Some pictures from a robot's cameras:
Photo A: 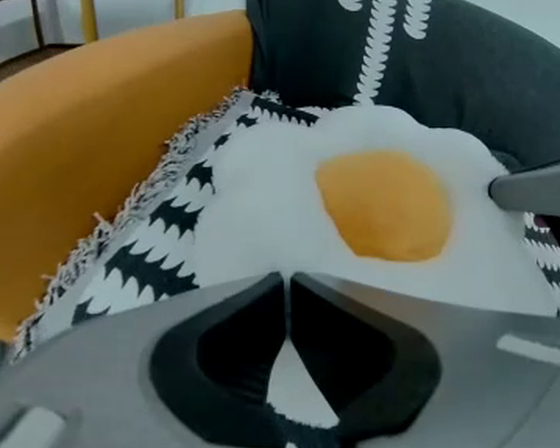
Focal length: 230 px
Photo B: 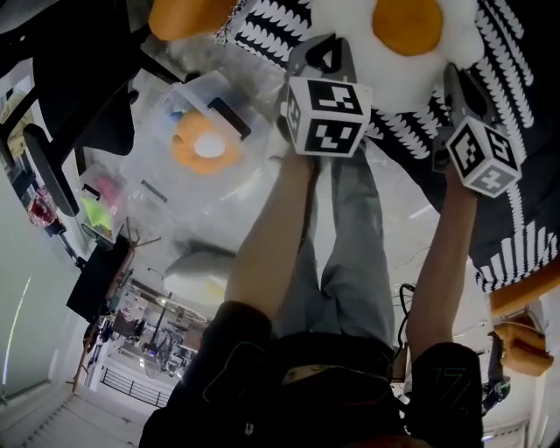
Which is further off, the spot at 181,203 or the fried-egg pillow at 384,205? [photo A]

The spot at 181,203.

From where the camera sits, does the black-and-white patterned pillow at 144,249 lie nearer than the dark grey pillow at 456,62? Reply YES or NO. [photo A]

YES.

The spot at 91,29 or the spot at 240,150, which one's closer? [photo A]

The spot at 240,150.

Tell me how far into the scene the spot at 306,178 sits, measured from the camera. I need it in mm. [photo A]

Around 165 mm.

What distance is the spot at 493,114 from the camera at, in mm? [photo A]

Around 346 mm.

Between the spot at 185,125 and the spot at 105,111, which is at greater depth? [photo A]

The spot at 185,125.

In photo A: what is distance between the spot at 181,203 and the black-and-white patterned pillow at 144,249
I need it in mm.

Around 62 mm.

